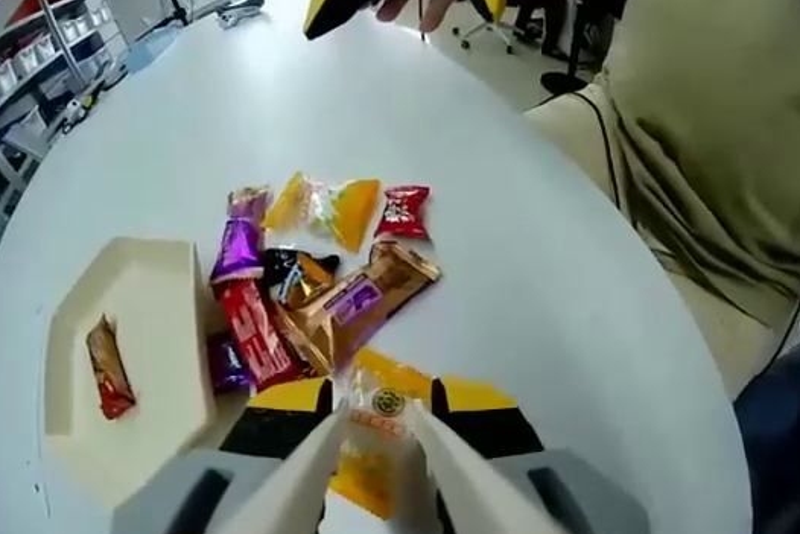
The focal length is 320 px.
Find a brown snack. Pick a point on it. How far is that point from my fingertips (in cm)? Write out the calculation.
Where the fingertips would meet: pixel (371, 362), depth: about 12.4 cm
Brown snack: pixel (338, 321), depth: about 15.6 cm
Ahead = object depth - fingertip depth = 15.6 - 12.4 = 3.2 cm
Right of the fingertips: about -1.7 cm
Down from the fingertips: about -0.9 cm
Straight-line distance = sqrt(ahead^2 + right^2 + down^2) = sqrt(3.2^2 + (-1.7)^2 + (-0.9)^2) = 3.7 cm
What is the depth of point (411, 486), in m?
0.109
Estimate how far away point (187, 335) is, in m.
0.173
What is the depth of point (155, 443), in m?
0.132
